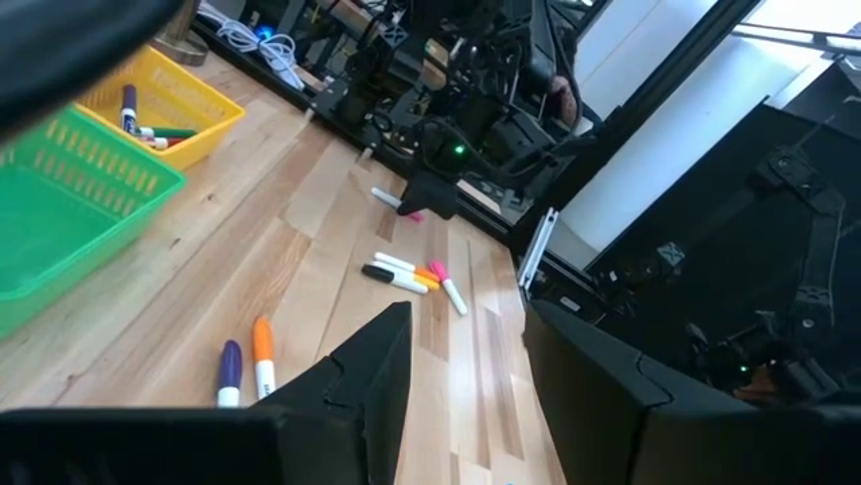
Would a person facing the camera need to reach to their right to get the purple-capped marker near <232, 354>? Yes
Which direction in the picture, right or left, would the purple-capped marker near <232, 354> travel if it were pushed directly toward the gripper? Right
